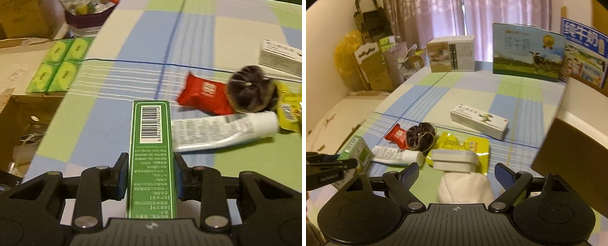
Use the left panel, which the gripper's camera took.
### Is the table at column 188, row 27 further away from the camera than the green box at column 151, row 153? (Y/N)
Y

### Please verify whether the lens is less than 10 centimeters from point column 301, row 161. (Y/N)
N

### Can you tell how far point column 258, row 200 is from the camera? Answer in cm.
Estimated at 7.1 centimeters.

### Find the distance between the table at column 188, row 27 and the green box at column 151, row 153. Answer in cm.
Looks like 30.3 centimeters.

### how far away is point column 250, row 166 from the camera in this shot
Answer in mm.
The camera is 211 millimeters from point column 250, row 166.

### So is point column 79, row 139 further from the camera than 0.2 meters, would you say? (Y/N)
Y

